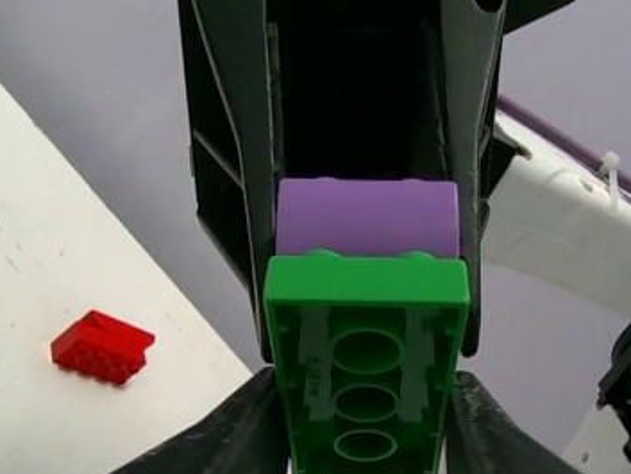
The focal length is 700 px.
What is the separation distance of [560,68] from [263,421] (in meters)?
0.649

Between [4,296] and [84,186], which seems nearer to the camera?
[4,296]

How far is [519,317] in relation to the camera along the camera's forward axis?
0.746m

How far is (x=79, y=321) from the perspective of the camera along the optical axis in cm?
54.9

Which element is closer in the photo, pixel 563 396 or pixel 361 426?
pixel 361 426

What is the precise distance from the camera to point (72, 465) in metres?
0.485

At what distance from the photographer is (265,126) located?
6.00 inches

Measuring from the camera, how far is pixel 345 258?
113 mm

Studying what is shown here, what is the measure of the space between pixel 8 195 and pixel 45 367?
0.603ft

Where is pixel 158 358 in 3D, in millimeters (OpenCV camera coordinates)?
(-141, 111, 647)

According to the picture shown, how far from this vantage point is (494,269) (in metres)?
0.747

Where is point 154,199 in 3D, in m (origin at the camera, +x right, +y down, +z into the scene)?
(-0.177, -0.040, 0.813)

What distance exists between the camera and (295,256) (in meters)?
0.114

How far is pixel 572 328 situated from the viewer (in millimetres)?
731

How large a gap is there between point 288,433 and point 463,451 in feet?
0.145

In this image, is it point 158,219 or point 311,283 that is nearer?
point 311,283

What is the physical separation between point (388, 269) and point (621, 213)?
240 mm

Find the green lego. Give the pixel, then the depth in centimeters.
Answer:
[367,380], 12.2 centimeters
